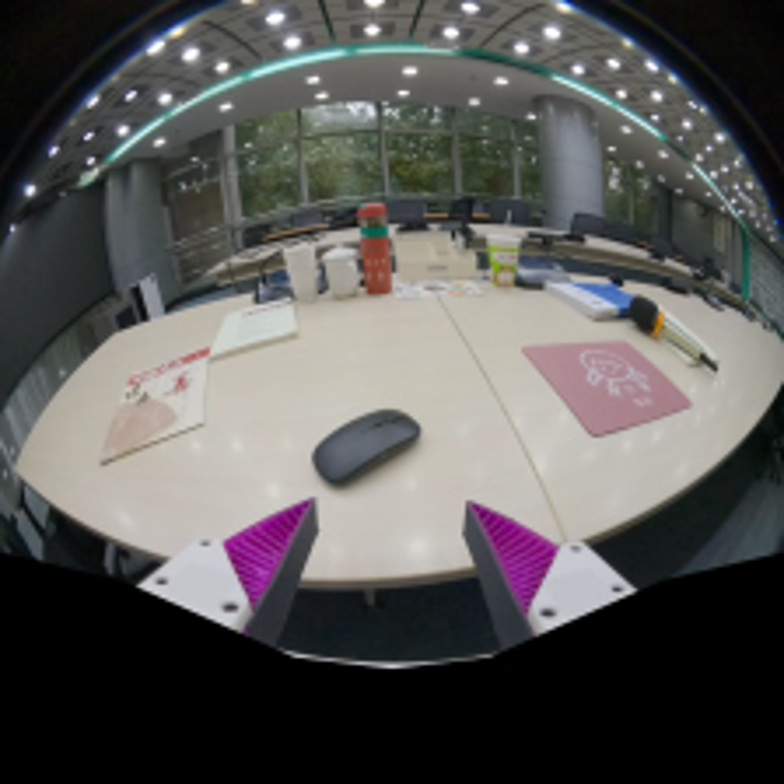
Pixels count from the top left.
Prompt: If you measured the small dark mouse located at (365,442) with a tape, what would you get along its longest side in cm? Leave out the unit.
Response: 10.2

